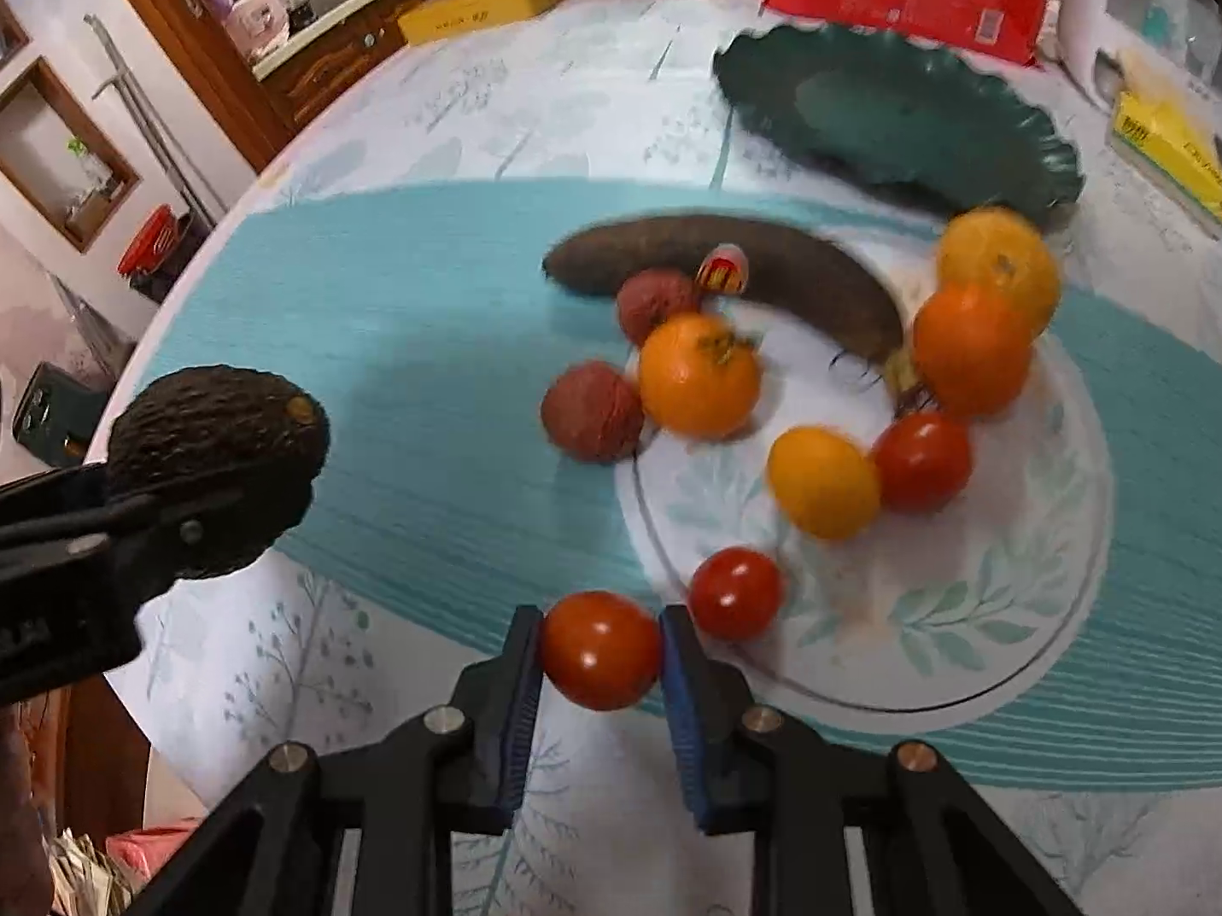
For my lab report, what is the width of the wrinkled fruit at (590, 407) in centimeters? Digits only.
3.1
For my depth test, please say which of the wrinkled fruit at (590, 407) and the red tomato at (737, 584) is the farther object.
wrinkled fruit
Depth estimate for the cherry tomato at (599, 645), please. In centimeters, please. Digits only.
10.5
How distant is the dark green scalloped plate at (875, 102) from the cherry tomato at (599, 645) in centimeters? Digits only.
34.5
